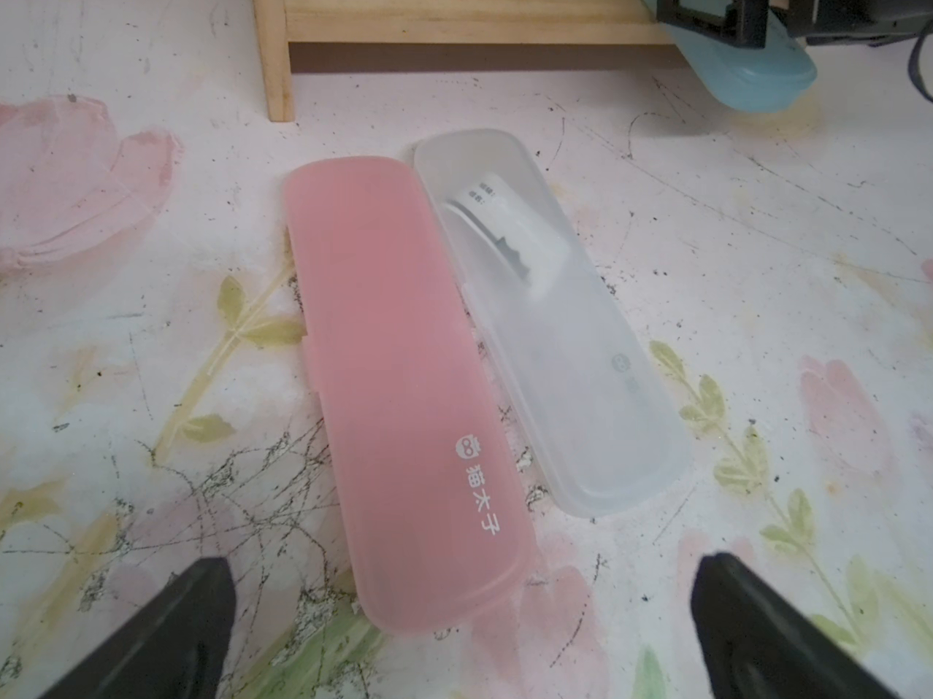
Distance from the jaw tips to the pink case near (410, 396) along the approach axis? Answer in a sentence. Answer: The pink case near (410, 396) lies ahead of the gripper tips, along the gripper axis, by 11.6 centimetres.
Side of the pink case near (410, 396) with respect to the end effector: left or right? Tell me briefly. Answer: The pink case near (410, 396) lies to the gripper's left.
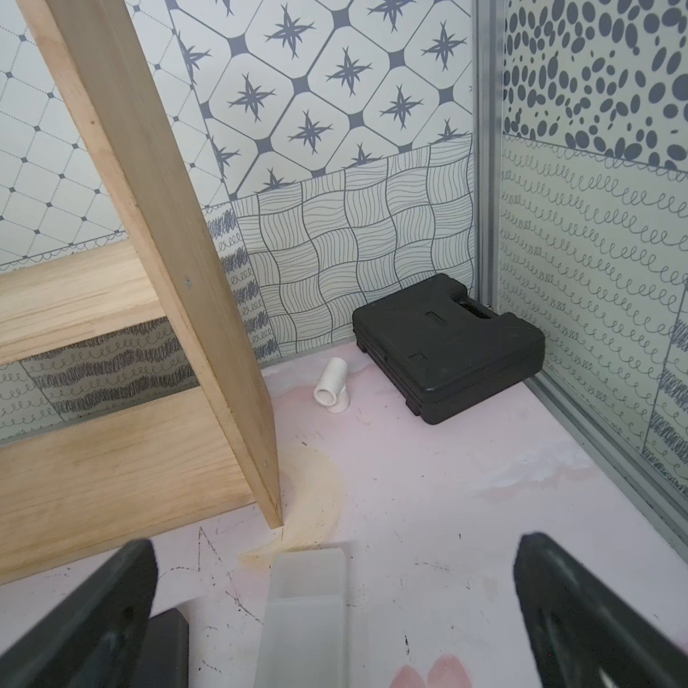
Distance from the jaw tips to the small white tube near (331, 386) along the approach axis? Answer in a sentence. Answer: The small white tube near (331, 386) lies ahead of the gripper tips, along the gripper axis, by 37.8 centimetres.
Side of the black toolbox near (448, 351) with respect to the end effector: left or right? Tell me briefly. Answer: The black toolbox near (448, 351) lies to the gripper's right.
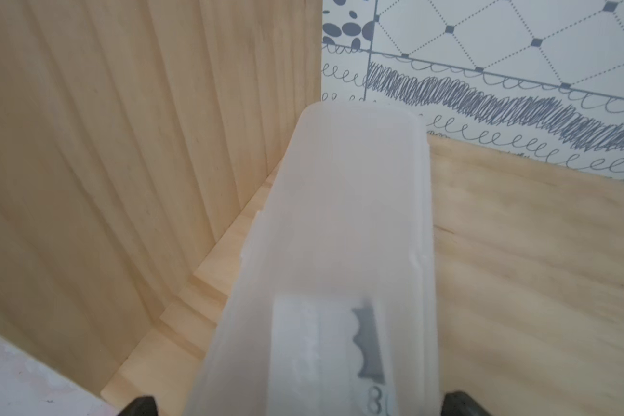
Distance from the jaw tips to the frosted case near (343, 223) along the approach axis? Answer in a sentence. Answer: The frosted case near (343, 223) lies ahead of the gripper tips, along the gripper axis, by 6.3 centimetres.
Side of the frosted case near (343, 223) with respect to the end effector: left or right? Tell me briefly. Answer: The frosted case near (343, 223) lies to the gripper's right.
